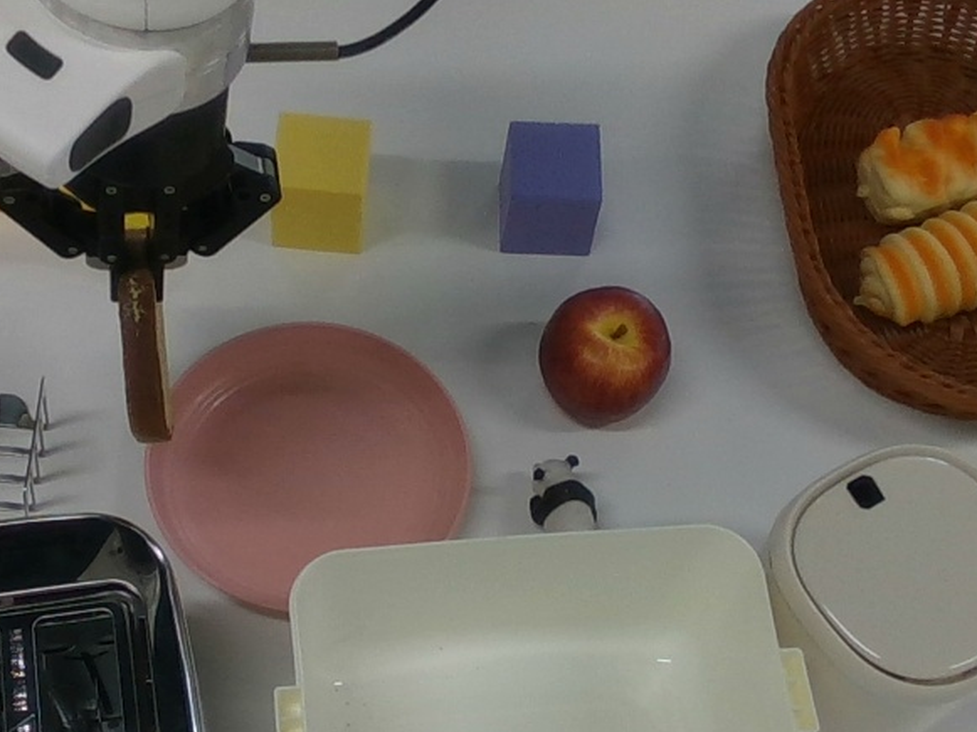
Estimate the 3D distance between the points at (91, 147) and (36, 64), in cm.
3.4
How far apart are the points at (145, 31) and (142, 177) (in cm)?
9.4
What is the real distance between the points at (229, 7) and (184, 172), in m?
0.10
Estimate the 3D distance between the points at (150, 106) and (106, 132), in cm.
2.0
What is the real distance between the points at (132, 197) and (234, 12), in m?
0.14
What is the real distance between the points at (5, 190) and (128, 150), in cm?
8.2
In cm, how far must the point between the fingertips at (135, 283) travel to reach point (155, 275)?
2.7
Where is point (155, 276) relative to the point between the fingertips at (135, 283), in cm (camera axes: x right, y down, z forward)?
1.4, 0.1, -2.4
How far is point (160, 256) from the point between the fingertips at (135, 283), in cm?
4.6
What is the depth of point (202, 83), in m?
0.58
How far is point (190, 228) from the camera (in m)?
0.72
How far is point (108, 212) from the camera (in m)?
0.68
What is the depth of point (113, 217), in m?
0.68
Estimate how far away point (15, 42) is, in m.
0.55
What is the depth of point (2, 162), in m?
0.67
